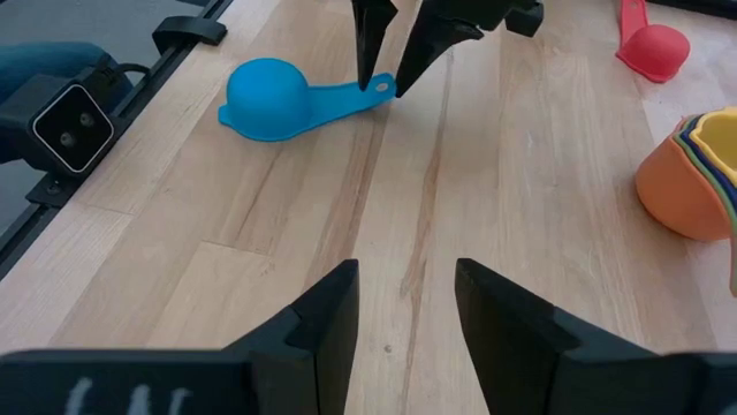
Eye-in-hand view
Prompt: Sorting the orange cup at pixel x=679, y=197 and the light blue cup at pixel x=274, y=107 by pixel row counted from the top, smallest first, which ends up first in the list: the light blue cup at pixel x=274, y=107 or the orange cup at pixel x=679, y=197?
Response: The light blue cup.

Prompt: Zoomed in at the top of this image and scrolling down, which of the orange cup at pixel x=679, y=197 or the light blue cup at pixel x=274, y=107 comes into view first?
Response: The light blue cup.

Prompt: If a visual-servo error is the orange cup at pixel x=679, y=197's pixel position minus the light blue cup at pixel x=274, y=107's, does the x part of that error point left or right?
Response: Right.

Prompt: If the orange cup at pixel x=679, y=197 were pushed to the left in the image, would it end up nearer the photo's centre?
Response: Yes.

